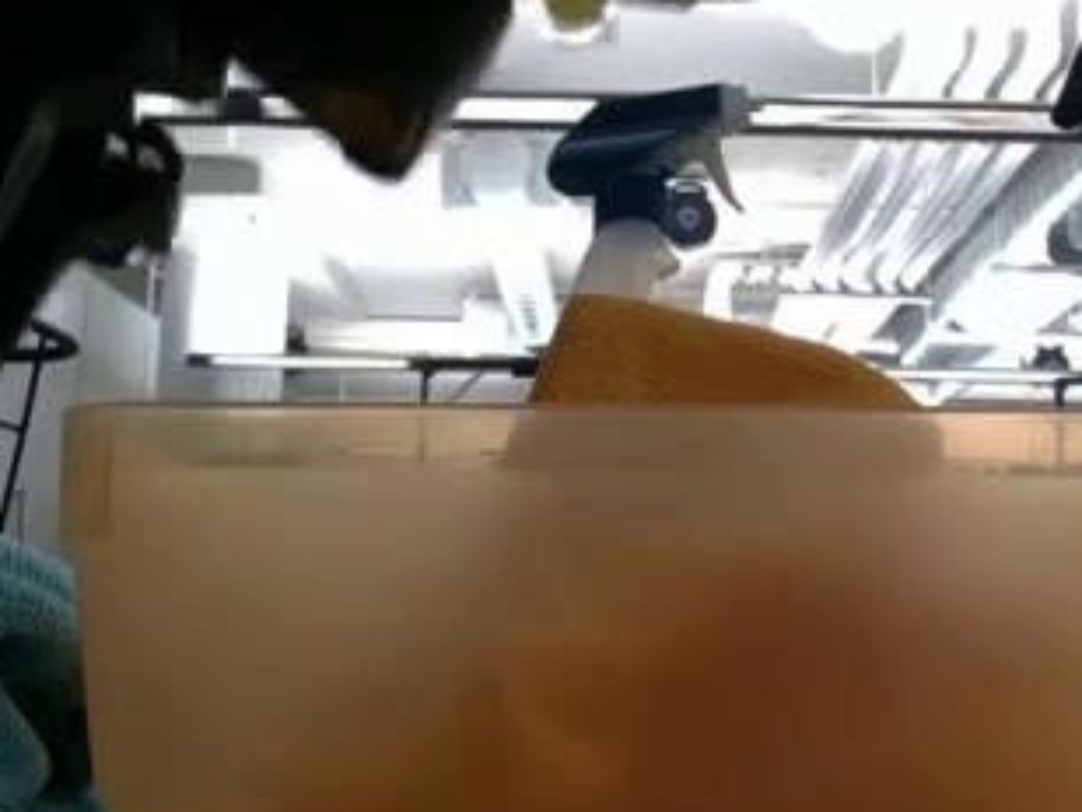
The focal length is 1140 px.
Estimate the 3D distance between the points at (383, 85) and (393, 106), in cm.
0.6
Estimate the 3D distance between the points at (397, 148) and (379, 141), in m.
0.004
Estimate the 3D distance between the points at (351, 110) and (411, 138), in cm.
1.6
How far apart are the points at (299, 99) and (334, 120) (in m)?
0.009
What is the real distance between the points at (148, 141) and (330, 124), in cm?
5.5
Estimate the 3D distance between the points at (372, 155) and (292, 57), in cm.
2.7
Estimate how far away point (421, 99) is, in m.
0.22
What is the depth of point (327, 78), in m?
0.24
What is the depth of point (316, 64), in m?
0.23
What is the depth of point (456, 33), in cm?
22.2
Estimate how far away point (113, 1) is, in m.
0.17
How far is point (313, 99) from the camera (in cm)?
24.7
